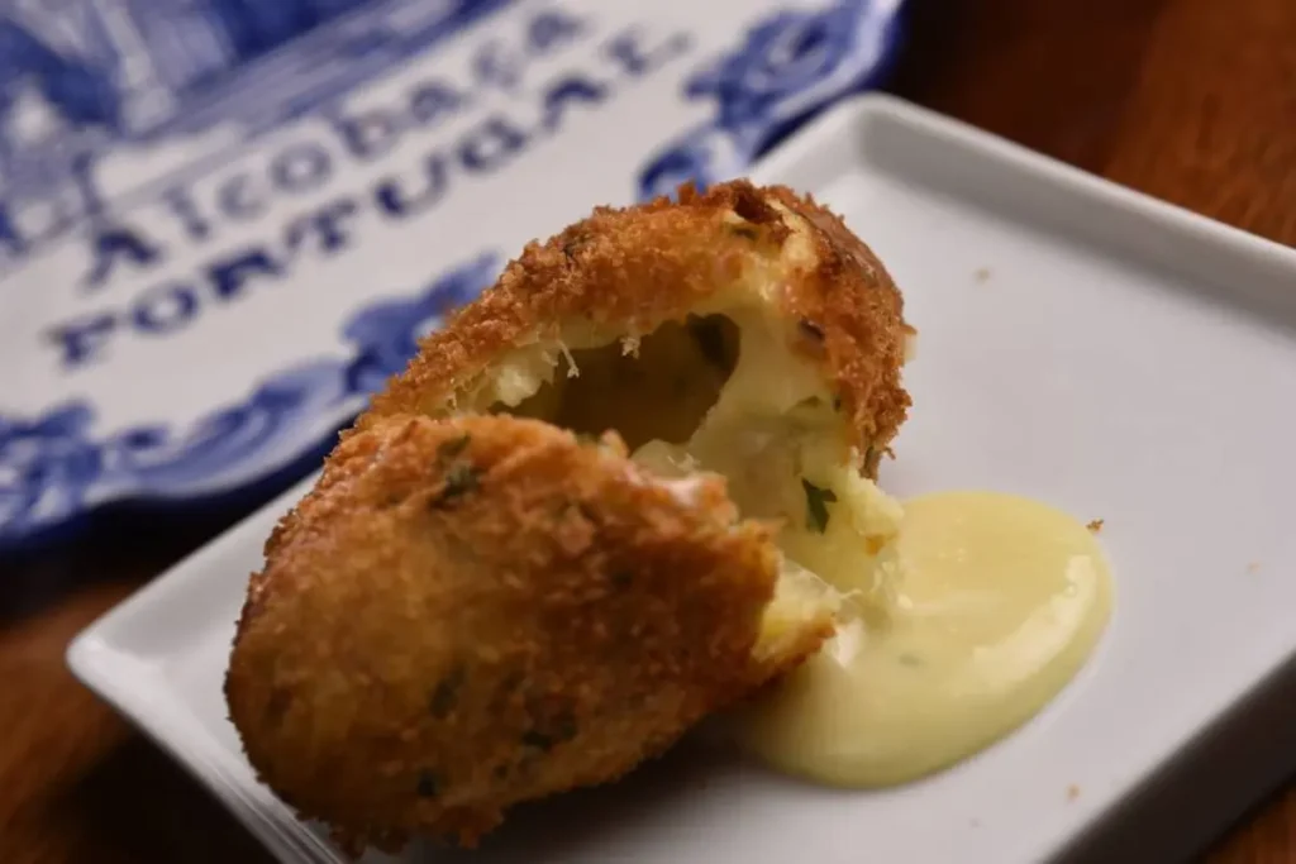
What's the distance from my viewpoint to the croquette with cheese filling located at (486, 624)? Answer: around 17.7 cm
